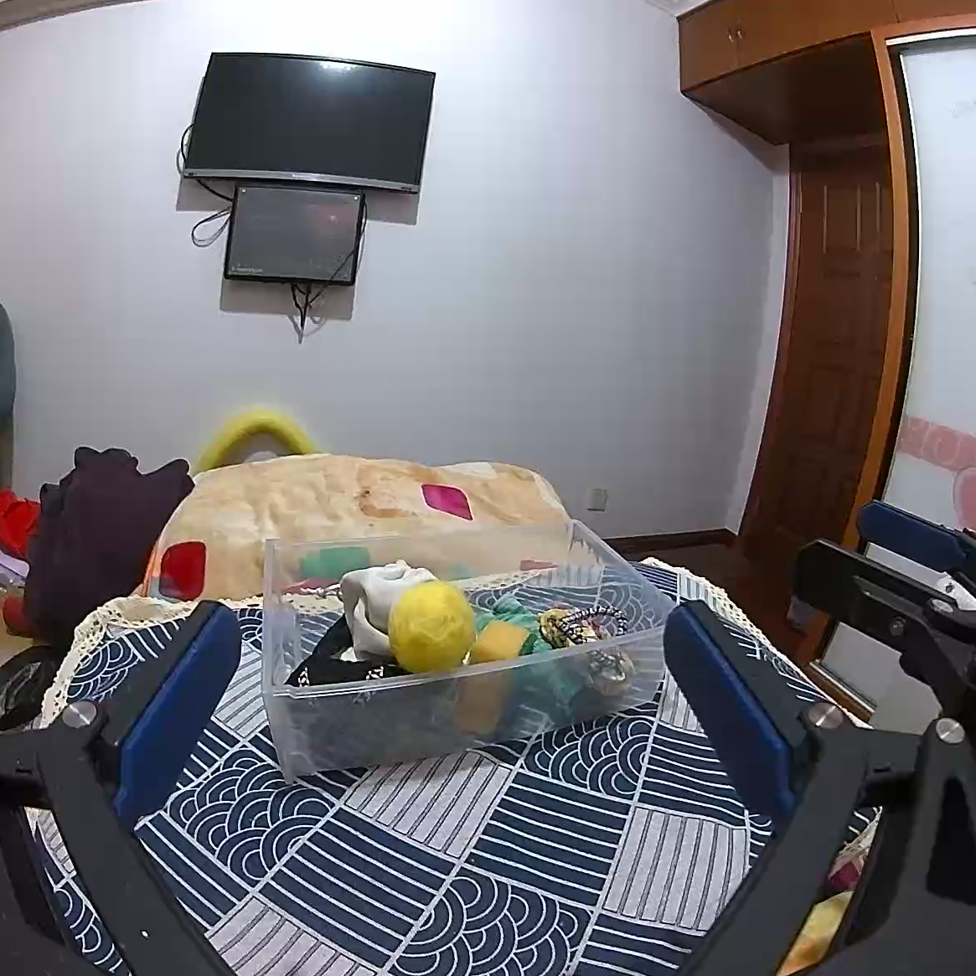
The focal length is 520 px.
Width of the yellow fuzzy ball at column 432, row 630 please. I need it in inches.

Roughly 1.7 inches.

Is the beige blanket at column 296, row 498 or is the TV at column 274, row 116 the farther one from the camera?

The TV.

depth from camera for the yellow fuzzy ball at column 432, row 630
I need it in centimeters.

Roughly 23.5 centimeters.

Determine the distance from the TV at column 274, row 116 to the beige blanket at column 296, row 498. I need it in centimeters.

Roughly 119.3 centimeters.

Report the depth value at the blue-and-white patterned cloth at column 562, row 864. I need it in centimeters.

Roughly 19.3 centimeters.

